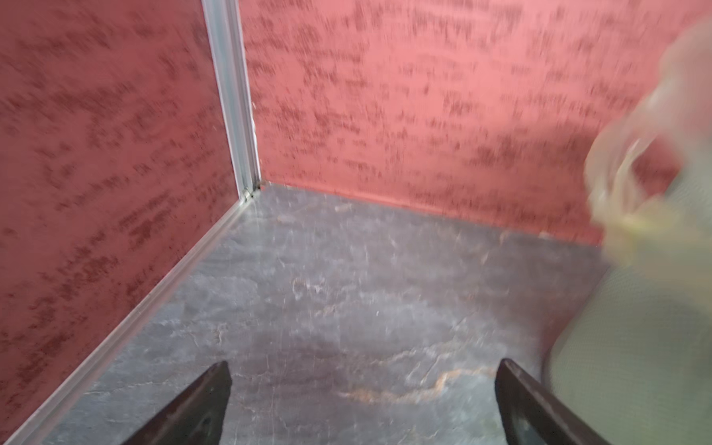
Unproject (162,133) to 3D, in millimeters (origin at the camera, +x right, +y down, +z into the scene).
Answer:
(-241, -103, 341)

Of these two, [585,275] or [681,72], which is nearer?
[681,72]

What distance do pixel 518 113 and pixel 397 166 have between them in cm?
19.5

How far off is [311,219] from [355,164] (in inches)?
5.07

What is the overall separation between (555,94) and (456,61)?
144mm

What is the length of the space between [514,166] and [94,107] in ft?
1.75

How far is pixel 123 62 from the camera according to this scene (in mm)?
280

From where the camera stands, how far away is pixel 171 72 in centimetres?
33.7

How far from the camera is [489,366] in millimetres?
276

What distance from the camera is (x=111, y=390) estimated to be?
0.23 metres

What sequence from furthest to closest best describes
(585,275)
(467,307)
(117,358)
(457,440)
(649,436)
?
(585,275)
(467,307)
(117,358)
(457,440)
(649,436)

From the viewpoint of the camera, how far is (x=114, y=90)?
0.910 feet

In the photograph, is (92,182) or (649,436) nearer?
(649,436)

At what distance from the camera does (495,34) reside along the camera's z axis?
1.123 ft

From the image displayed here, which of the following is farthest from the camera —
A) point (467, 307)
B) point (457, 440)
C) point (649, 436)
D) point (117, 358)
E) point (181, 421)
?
point (467, 307)

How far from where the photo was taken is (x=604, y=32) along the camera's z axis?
31.9 cm

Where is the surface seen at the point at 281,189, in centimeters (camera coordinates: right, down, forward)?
(-13.4, -5.6, 49.2)

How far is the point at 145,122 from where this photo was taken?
0.31 metres

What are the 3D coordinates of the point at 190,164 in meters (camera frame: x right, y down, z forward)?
(-0.239, -0.078, 0.395)

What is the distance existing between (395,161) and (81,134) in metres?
0.39

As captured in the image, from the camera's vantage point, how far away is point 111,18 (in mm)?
263

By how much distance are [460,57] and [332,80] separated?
7.38 inches
